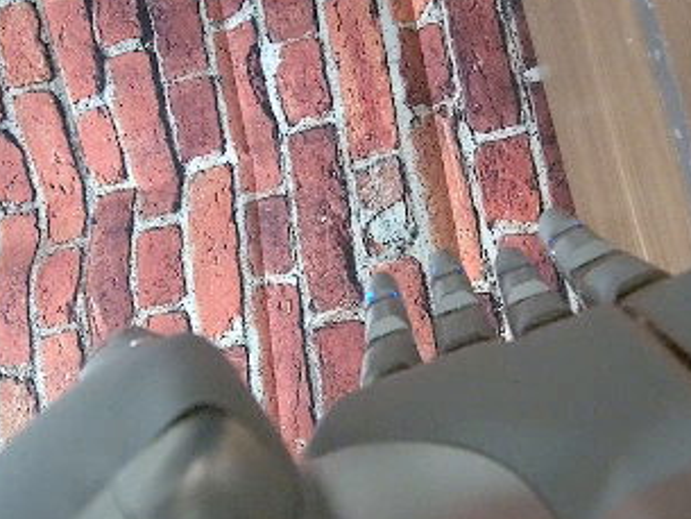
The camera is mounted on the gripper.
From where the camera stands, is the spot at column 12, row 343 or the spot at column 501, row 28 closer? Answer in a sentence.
From the camera's viewpoint, the closer of the spot at column 12, row 343 and the spot at column 501, row 28 is the spot at column 501, row 28.
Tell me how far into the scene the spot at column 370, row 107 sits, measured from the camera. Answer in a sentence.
The spot at column 370, row 107 has a depth from the camera of 55.2cm.
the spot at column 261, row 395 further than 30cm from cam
yes
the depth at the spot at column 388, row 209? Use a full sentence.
The camera's distance to the spot at column 388, row 209 comes out to 54.1cm.
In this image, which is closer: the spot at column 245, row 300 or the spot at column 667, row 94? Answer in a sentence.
Between the spot at column 245, row 300 and the spot at column 667, row 94, the one closer to the camera is the spot at column 667, row 94.
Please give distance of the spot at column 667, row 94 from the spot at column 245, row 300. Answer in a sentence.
distance from the spot at column 667, row 94 to the spot at column 245, row 300 is roughly 45.8cm
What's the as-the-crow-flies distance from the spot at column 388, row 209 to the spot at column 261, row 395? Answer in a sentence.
The distance of the spot at column 388, row 209 from the spot at column 261, row 395 is about 23.0cm.
